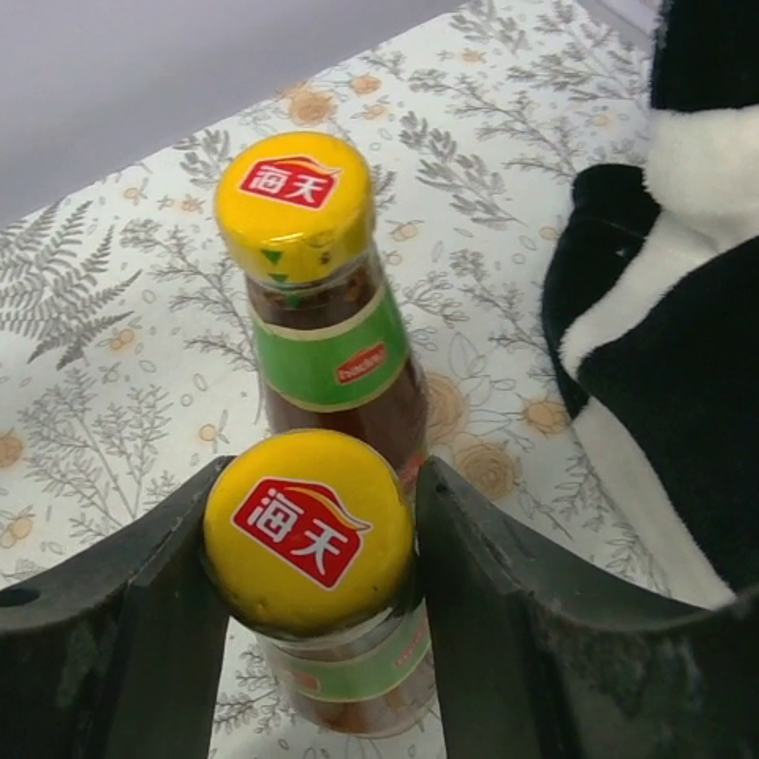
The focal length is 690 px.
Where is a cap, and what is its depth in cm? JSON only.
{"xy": [293, 201], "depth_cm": 13.4}
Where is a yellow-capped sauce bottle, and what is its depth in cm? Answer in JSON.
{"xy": [307, 517], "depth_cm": 10.5}
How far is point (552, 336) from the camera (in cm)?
28.4
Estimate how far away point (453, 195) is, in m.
0.38
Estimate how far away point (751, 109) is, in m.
0.23
